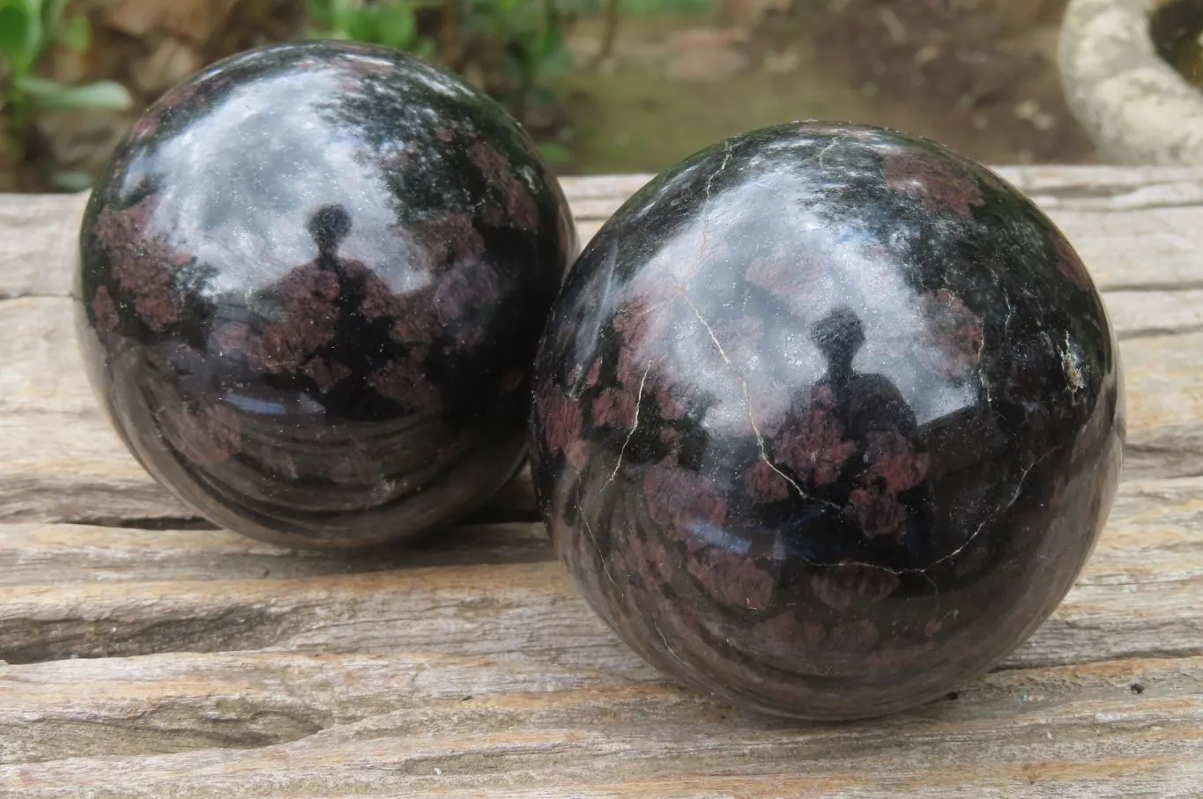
Query: How far should the jaws open to grab the polished stone sphere at column 826, row 421? Answer in centimetres.
Result: ~6.9 cm
Query: Would you say the blurred green leaf at column 73, row 94 or the polished stone sphere at column 826, row 421 is farther from the camera?
Result: the blurred green leaf
